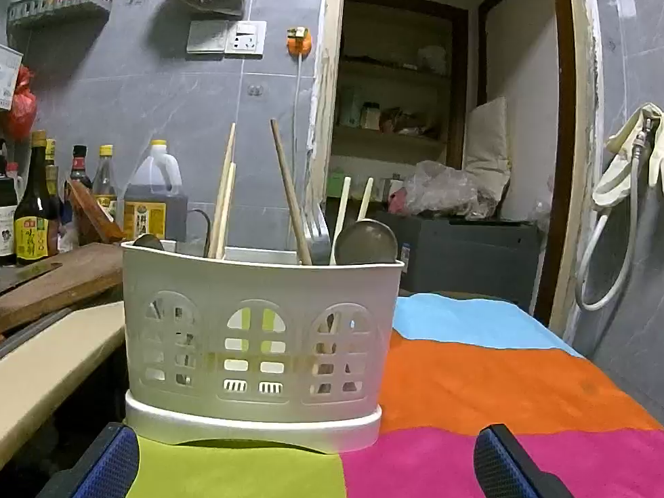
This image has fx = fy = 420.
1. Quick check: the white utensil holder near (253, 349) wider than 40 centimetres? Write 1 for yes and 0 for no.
0
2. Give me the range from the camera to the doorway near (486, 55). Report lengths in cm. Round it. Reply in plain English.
In this image, the depth of the doorway near (486, 55) is roughly 170 centimetres.
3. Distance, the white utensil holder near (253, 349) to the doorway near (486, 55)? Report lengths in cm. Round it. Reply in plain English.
The white utensil holder near (253, 349) and the doorway near (486, 55) are 219 centimetres apart.
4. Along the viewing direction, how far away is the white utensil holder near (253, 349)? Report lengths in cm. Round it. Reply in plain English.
In camera coordinates, the white utensil holder near (253, 349) has a depth of 25 centimetres.
